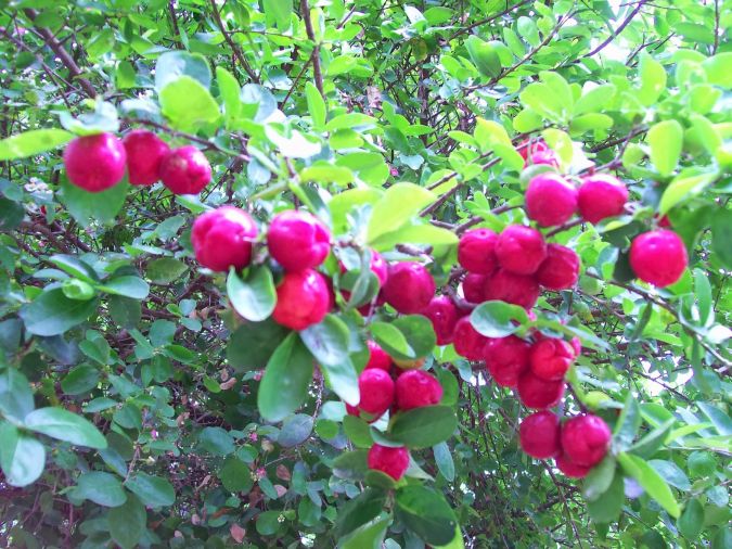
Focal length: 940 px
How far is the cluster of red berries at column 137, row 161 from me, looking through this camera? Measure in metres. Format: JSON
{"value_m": 0.338}
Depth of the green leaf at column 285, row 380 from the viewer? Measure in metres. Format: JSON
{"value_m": 0.305}
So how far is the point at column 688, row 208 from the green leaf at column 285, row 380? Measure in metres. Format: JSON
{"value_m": 0.159}
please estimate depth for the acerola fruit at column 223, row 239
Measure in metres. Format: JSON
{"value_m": 0.292}
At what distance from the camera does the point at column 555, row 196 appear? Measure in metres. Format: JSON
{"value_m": 0.338}
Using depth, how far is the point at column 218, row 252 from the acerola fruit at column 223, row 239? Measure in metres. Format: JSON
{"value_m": 0.004}
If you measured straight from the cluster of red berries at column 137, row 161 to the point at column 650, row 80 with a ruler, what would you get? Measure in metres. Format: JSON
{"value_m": 0.197}
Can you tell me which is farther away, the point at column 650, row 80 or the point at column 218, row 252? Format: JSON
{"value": "point at column 650, row 80"}
